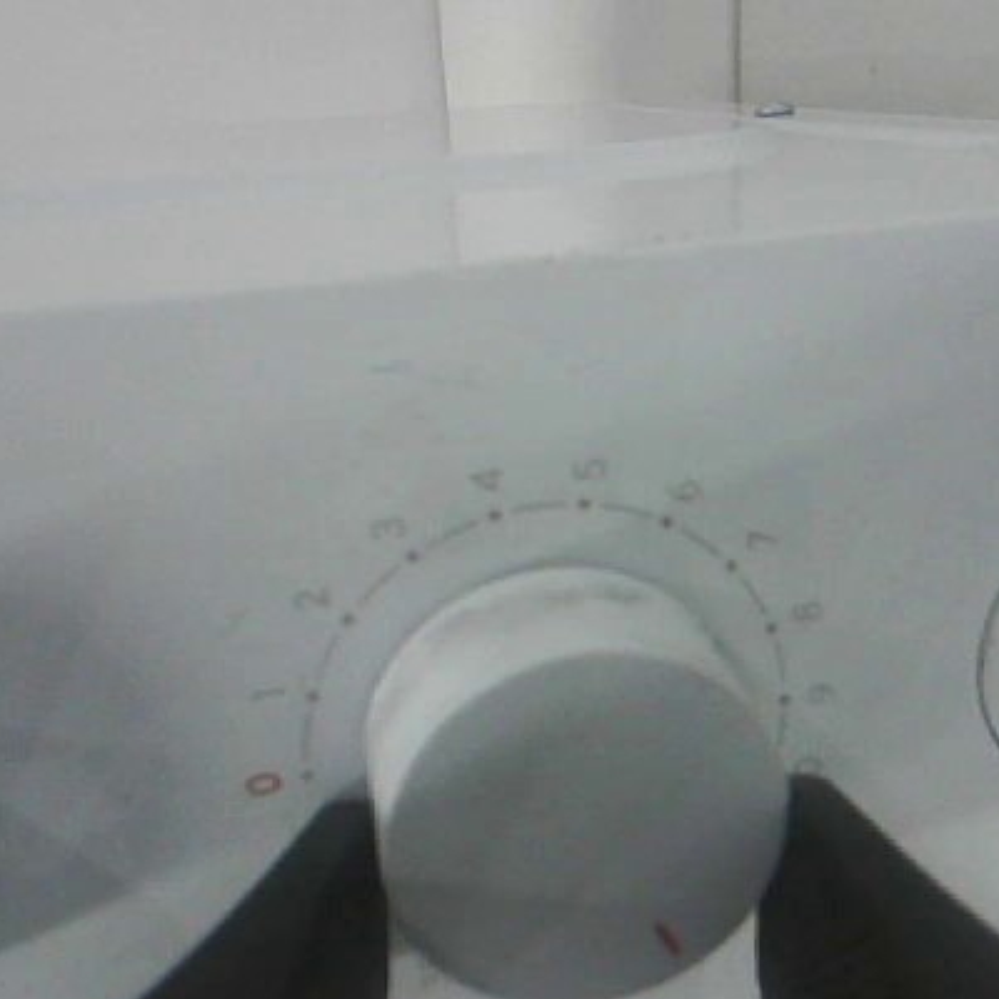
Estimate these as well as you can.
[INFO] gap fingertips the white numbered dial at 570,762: 0.8 in
